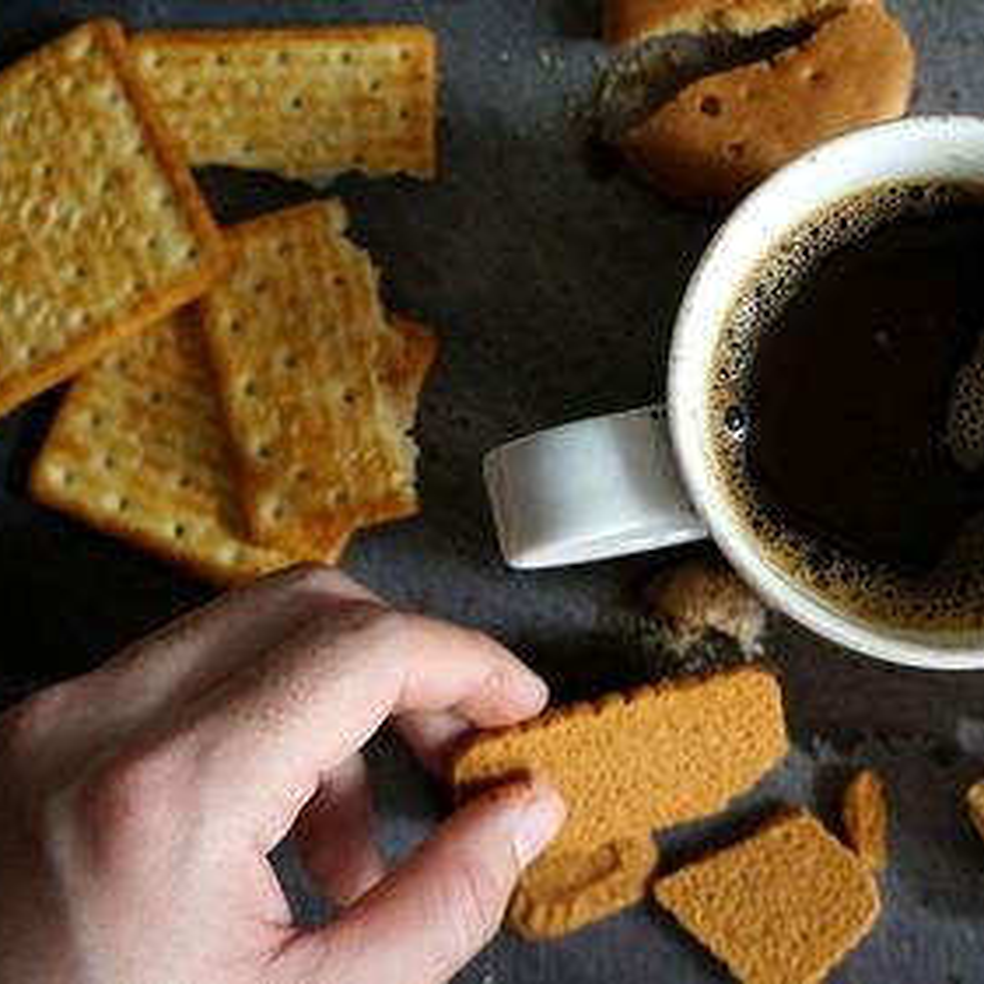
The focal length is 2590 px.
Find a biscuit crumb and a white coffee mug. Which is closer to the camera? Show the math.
Biscuit crumb: at (705, 607), depth ≈ 47.6 cm
White coffee mug: at (674, 439), depth ≈ 41.9 cm
Compare the depths: 41.9 < 47.6
Closer: white coffee mug
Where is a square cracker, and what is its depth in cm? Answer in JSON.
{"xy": [40, 222], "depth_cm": 48.8}
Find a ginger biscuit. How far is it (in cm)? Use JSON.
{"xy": [642, 754], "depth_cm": 47.3}
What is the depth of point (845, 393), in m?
0.443
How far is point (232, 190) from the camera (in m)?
0.492
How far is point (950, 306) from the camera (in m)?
0.444
